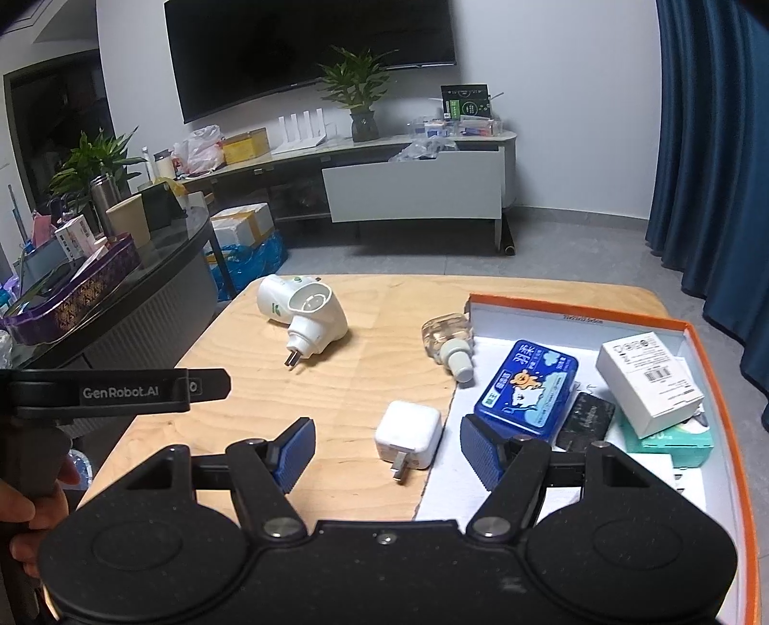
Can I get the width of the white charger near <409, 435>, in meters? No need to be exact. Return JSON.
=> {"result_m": 0.04}
